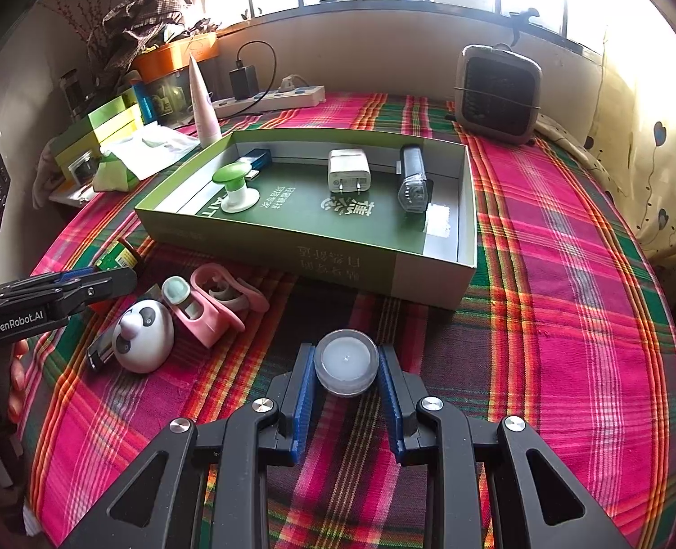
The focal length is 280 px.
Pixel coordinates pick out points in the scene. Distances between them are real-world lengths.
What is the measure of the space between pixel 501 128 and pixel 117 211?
19.98 inches

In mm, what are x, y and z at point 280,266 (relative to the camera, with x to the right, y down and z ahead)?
(-34, -5, 163)

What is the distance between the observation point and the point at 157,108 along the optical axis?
508 millimetres

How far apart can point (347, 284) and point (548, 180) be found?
0.275 meters

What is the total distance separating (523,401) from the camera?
10.3cm

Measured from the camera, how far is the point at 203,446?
6.1 centimetres

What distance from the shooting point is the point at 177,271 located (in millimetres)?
177

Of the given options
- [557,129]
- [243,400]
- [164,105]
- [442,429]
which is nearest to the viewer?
[442,429]

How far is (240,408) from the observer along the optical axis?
2.94 inches

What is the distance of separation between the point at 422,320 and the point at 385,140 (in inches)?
6.52

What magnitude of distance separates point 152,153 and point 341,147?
0.927 ft

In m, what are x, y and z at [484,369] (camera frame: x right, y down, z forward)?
(0.072, 0.047, 0.117)

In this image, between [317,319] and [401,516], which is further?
[317,319]

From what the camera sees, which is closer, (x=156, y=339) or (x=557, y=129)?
(x=156, y=339)

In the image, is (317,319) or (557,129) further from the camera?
(557,129)

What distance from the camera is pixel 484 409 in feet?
0.343

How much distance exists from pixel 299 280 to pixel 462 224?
4.42 inches

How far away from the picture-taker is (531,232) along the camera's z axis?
0.587 ft

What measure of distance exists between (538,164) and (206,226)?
367mm

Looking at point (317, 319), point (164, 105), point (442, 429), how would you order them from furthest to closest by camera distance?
point (164, 105) > point (317, 319) > point (442, 429)

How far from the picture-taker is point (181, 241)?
0.596ft

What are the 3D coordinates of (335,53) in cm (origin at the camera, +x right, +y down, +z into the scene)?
(-0.7, -48.2, 46.2)

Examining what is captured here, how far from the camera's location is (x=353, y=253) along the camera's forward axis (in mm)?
133
